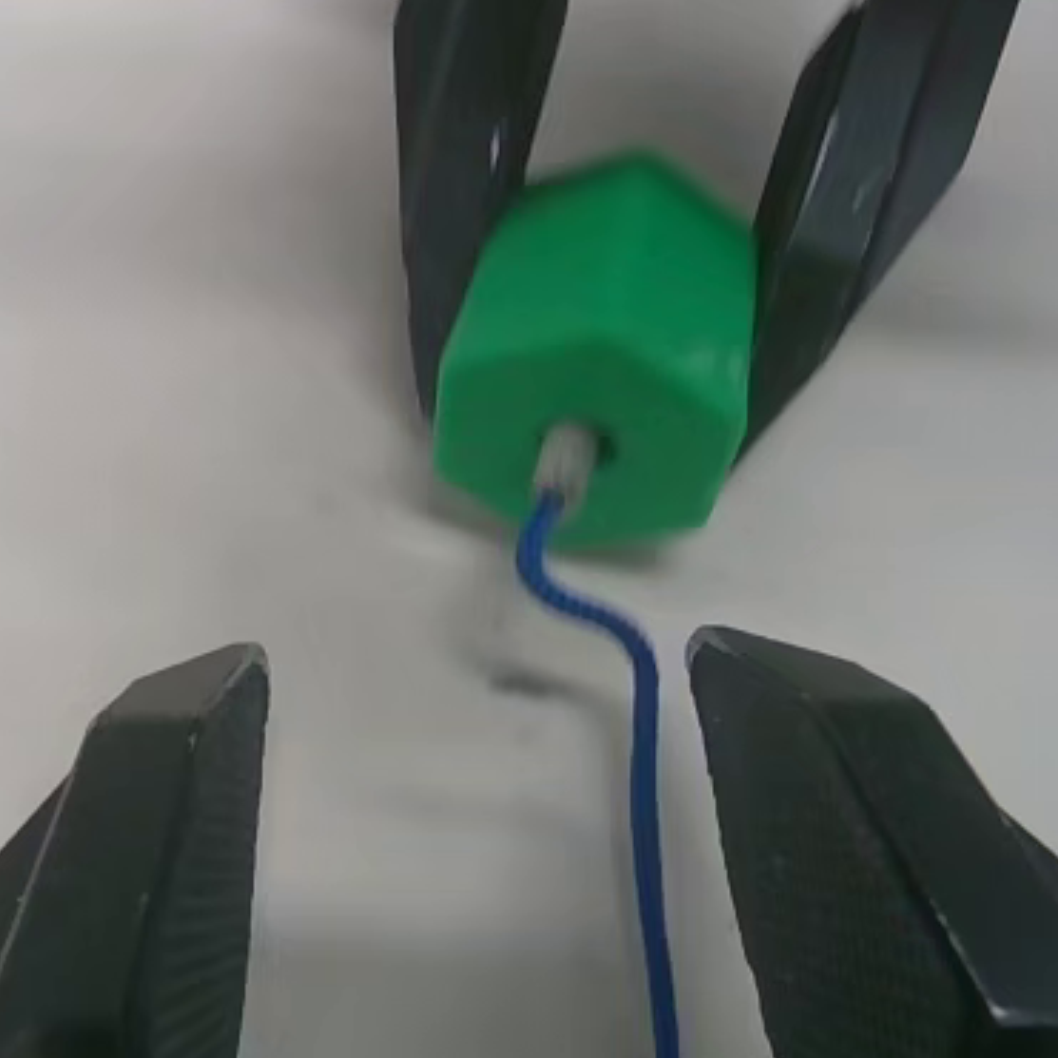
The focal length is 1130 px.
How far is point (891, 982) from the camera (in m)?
0.063
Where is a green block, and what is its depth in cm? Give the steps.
Position in the image: (588, 397)
Opposite edges: (466, 298), (746, 405)
Span in the image = √((746 - 466)² + (405 - 298)²) = 300 px
Actual span ≈ 2.9 cm
Depth = focal length × actual span / span in the image = 1130 × 2.9 / 300 = 10.9 cm
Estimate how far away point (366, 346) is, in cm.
13.7
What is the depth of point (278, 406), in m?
0.132
